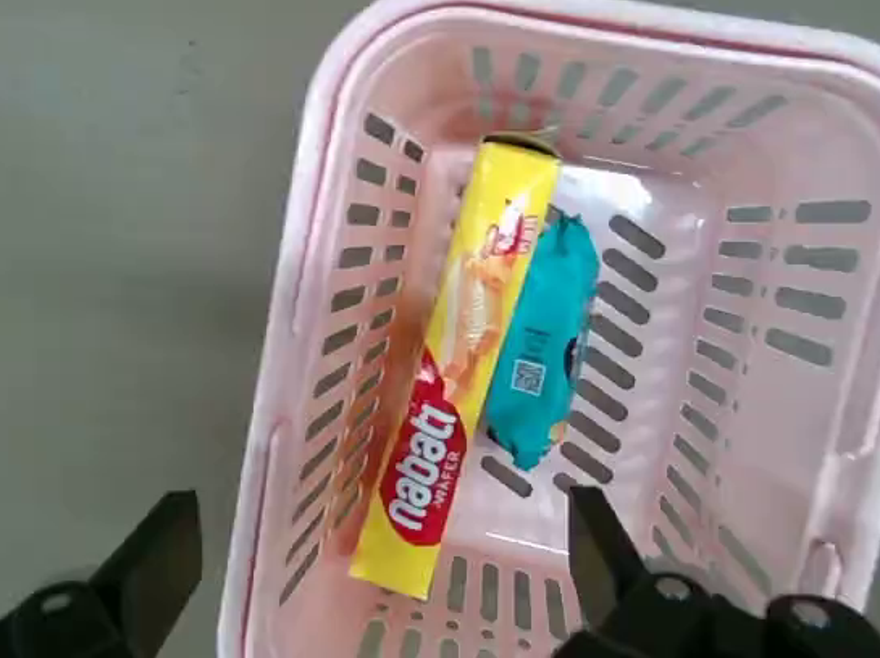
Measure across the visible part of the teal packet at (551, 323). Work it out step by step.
True size ≈ 11.6 cm
Edges: (512, 453), (582, 225)
Apparent size = √((582 - 512)² + (453 - 225)²) = 239 px
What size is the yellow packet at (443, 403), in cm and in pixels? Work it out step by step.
True size ≈ 20.1 cm
Edges: (386, 588), (526, 135)
Apparent size = √((526 - 386)² + (588 - 135)²) = 474 px
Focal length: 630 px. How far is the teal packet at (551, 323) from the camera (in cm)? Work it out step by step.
Distance from the camera = focal length × true size / apparent size = 630 × 11.6 / 239 = 30.6 cm
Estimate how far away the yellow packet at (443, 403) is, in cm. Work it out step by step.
Distance from the camera = focal length × true size / apparent size = 630 × 20.1 / 474 = 26.7 cm
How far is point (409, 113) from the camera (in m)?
0.268
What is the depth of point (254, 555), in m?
0.211
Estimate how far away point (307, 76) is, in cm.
34.7
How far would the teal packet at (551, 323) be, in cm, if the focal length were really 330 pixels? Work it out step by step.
Distance from the camera = focal length × true size / apparent size = 330 × 11.6 / 239 = 16.0 cm
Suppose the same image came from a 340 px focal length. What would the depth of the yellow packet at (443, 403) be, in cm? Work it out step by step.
Distance from the camera = focal length × true size / apparent size = 340 × 20.1 / 474 = 14.4 cm
